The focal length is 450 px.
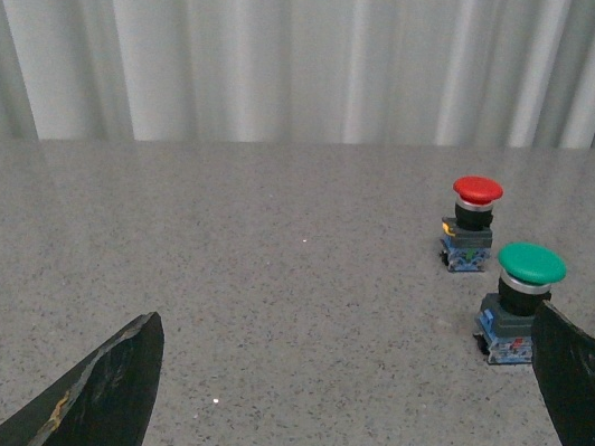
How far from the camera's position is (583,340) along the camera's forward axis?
0.08 m

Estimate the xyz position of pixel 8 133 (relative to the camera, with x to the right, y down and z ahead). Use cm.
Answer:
(-47.0, -14.5, 72.2)

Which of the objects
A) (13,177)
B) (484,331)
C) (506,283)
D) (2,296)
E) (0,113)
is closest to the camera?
(506,283)

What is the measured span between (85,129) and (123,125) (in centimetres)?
5.8

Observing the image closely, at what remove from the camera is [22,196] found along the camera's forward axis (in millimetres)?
513

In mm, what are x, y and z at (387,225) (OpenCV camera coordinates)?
(92, 2, 458)

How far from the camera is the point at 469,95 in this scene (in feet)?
2.14

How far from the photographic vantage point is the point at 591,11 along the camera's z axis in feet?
1.98

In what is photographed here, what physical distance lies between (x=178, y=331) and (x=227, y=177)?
0.941ft

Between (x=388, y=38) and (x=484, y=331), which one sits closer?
(x=484, y=331)

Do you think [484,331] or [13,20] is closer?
[484,331]

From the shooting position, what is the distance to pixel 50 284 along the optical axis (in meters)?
0.36

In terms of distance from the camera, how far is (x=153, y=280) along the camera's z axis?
0.37 m

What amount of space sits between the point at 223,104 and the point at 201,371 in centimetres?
48.3

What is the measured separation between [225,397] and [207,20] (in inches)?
21.06

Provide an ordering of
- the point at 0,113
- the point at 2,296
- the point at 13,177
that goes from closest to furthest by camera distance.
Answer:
1. the point at 2,296
2. the point at 13,177
3. the point at 0,113

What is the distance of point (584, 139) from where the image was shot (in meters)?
0.67

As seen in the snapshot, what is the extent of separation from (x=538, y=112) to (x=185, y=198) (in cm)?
52.3

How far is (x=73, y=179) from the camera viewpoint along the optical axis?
55.7cm

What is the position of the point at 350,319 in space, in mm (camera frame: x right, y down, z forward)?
(39, 71, 329)

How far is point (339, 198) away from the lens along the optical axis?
0.51m

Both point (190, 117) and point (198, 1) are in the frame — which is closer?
point (198, 1)

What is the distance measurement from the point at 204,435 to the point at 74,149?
0.55 metres
